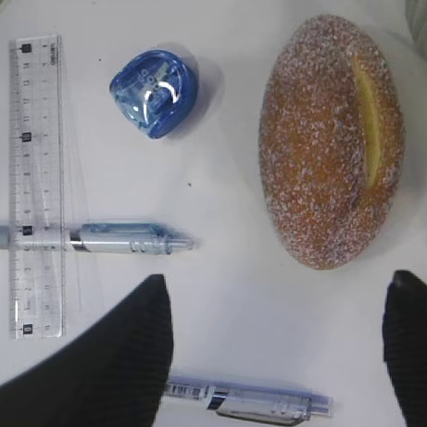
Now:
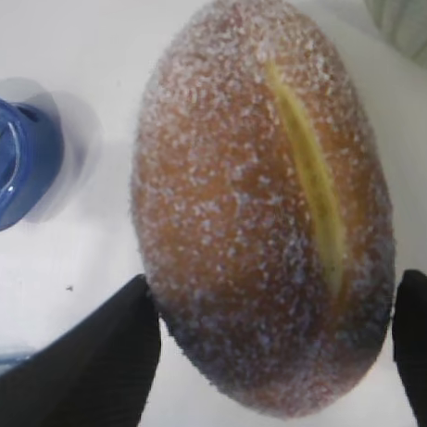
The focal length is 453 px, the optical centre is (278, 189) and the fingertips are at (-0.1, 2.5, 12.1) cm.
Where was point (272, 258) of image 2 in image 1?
[346, 158]
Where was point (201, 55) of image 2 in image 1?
[319, 46]
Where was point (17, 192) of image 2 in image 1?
[172, 114]
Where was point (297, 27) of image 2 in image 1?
[368, 41]
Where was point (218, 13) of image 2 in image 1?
[322, 24]
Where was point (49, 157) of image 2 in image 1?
[192, 97]
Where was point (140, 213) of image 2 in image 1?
[275, 124]
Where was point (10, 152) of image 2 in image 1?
[174, 88]
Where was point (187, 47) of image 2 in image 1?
[309, 40]
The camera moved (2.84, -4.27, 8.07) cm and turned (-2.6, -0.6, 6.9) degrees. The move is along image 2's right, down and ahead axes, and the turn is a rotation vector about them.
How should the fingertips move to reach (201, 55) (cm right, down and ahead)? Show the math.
Same point in image 1: (319, 46)
Lens distortion: small
Without the rotation = (319, 46) rotated by (2.6, 0.6, -6.9) degrees = (305, 19)
Disparity in x = 305 - 201 = 104 px
Pixels from centre = 305 - 278 = 27 px
Depth = (focal length * move right - pixels from centre * move ahead) / disparity = (453 * 2.84 - 27 * 8.07) / 104 = (1286.52 - 217.89) / 104 = 1068.63 / 104 = 10.3 cm
Right of the camera = (x - centre x) * depth / focal length = (201 - 278) * 10.3 / 453 = -1.8 cm
Down from the camera = (y - centre y) * depth / focal length = (55 - 189) * 10.3 / 453 = -3.0 cm
Offset = (right, down, depth) - fingertips = (-1.8, -3.0, 10.3) - (-0.1, 2.5, 12.1) = (-1.7, -5.5, -1.8) cm
Would the fingertips close on that exact spot? no
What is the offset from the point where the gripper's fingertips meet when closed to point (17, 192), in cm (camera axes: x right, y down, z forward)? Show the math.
Same point in image 1: (172, 114)
Lens distortion: small
Without the rotation = (172, 114) rotated by (2.6, 0.6, -6.9) degrees = (167, 106)
Disparity in x = 167 - 17 = 150 px
Pixels from centre = 167 - 278 = -111 px
Depth = (focal length * move right - pixels from centre * move ahead) / disparity = (453 * 2.84 - (-111) * 8.07) / 150 = (1286.52 - (-895.77)) / 150 = 2182.29 / 150 = 14.5 cm
Right of the camera = (x - centre x) * depth / focal length = (17 - 278) * 14.5 / 453 = -8.4 cm
Down from the camera = (y - centre y) * depth / focal length = (192 - 189) * 14.5 / 453 = 0.1 cm
Offset = (right, down, depth) - fingertips = (-8.4, 0.1, 14.5) - (-0.1, 2.5, 12.1) = (-8.3, -2.4, 2.4) cm
Would the fingertips close on that exact spot? no
